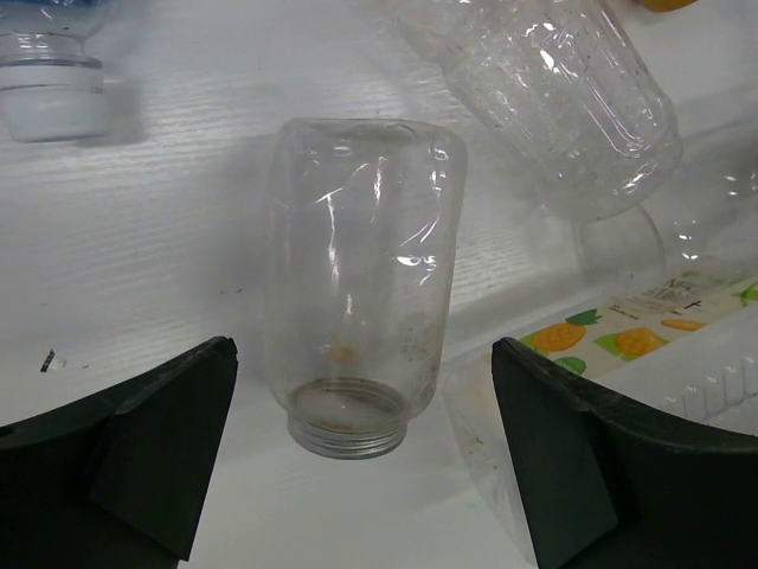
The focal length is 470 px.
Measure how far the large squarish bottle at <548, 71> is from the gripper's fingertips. Looks like 12.5 centimetres.
